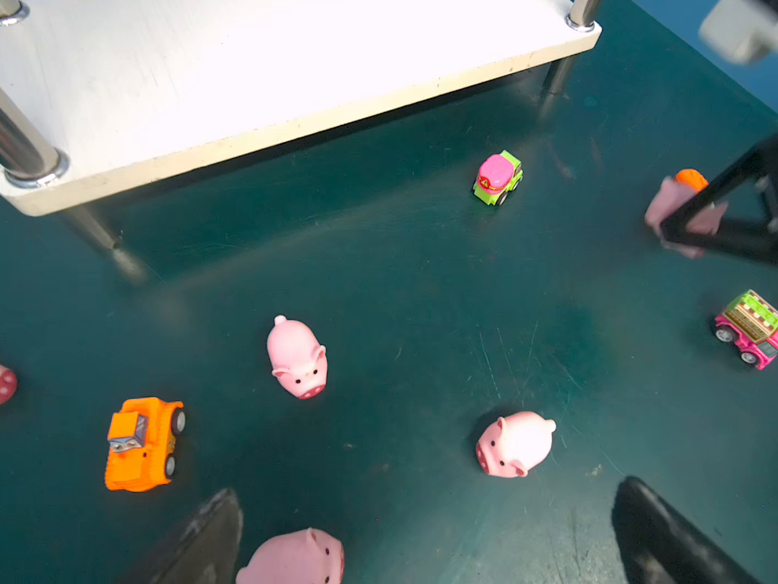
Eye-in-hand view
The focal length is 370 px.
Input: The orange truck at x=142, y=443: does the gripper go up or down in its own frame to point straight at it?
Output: The gripper should go down.
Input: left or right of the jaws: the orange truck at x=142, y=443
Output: Left, I think.
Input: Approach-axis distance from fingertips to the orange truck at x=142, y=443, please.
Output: 81 mm in the pointing direction.
